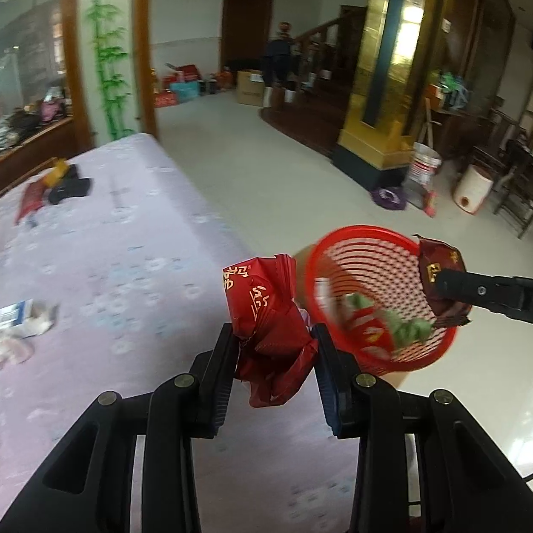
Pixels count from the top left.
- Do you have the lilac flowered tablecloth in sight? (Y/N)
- Y
